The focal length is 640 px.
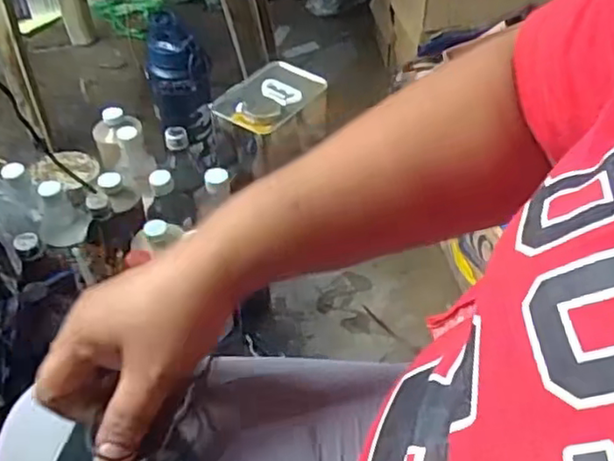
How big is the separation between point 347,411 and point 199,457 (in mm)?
85

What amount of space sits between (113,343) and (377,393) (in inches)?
5.89

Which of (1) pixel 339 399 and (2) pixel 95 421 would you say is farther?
(1) pixel 339 399

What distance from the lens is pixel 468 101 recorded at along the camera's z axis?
1.098 feet

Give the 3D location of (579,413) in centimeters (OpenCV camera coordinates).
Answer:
(7.3, 4.9, 16.6)

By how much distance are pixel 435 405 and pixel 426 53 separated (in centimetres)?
96.2

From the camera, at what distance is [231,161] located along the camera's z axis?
39.76 inches

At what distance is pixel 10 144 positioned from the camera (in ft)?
4.039

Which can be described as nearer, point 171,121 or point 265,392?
point 265,392

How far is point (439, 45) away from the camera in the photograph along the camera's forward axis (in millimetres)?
1106

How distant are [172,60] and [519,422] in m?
0.834

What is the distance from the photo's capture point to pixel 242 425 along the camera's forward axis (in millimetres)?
358

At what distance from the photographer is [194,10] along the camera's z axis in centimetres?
153.4

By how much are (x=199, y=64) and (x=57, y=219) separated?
0.966 ft

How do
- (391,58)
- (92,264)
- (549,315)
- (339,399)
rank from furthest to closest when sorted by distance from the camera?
(391,58)
(92,264)
(339,399)
(549,315)

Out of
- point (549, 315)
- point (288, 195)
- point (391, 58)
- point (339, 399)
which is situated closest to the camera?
point (549, 315)

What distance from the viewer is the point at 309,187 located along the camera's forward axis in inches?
12.98

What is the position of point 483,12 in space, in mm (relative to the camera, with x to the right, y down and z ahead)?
(298, -365, 1069)

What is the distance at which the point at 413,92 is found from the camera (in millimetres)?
344

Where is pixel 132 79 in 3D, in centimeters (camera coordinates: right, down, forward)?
(-35.3, -30.8, 133.6)

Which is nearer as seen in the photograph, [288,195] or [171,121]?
[288,195]

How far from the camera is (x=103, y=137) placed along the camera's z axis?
100.1 centimetres

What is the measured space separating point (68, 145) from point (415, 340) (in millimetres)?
709
